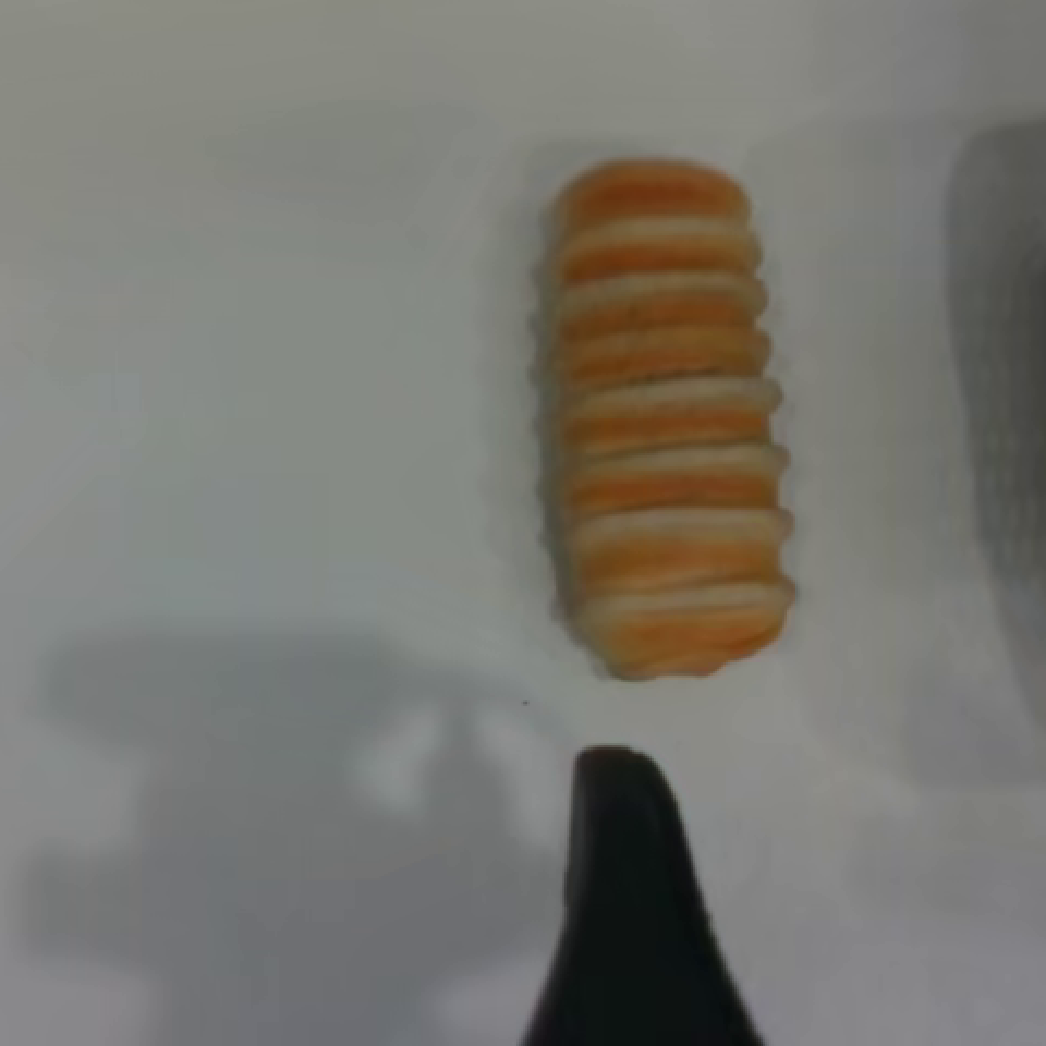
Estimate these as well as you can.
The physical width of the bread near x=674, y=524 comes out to 2.4in.
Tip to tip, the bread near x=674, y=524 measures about 5.8in.
